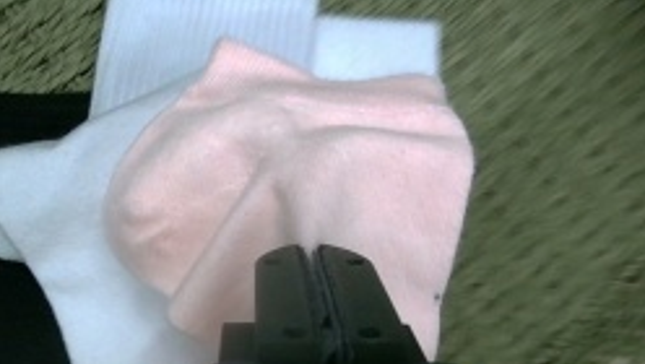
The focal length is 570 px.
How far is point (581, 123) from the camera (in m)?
0.225
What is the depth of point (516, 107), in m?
0.220
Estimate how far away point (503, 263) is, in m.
0.214
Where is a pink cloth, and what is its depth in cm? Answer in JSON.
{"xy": [287, 159], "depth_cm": 13.5}
